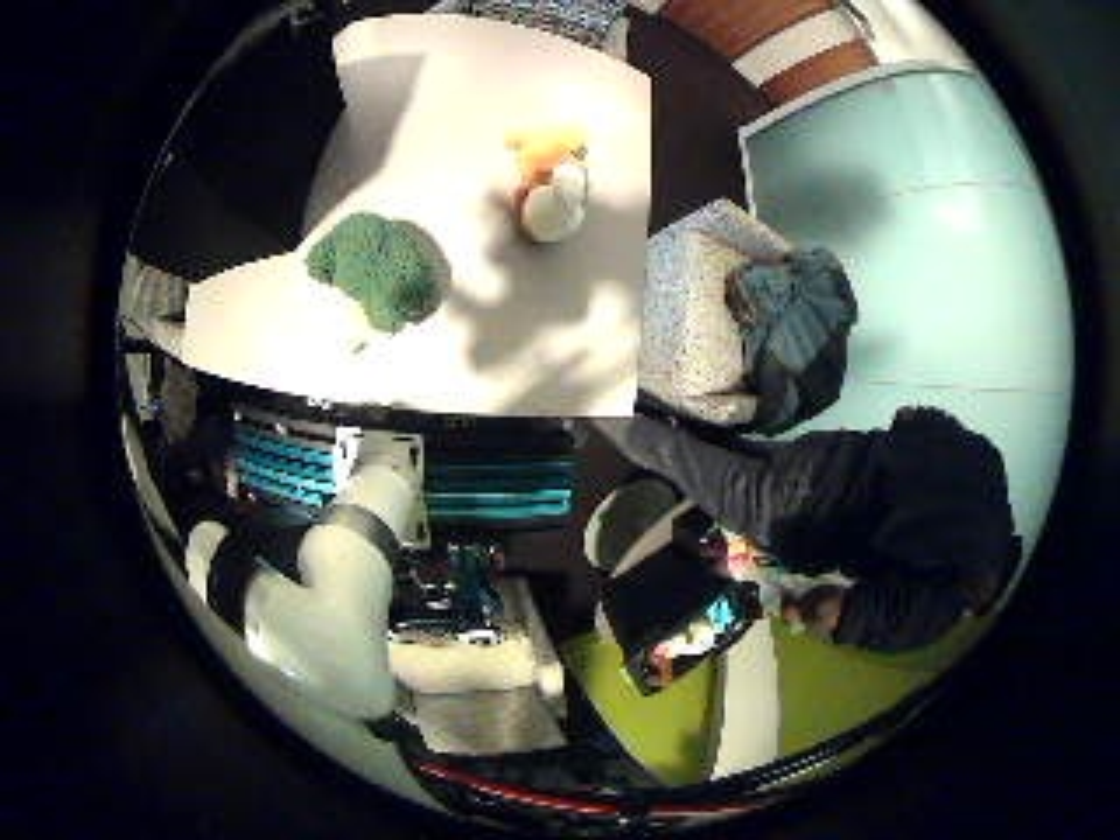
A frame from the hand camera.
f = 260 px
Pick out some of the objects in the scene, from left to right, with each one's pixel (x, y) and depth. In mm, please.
1. green broccoli toy: [390, 271], 200 mm
2. orange and white toy: [551, 194], 268 mm
3. grey speckled armchair: [691, 362], 898 mm
4. dark blue fabric bag: [796, 316], 952 mm

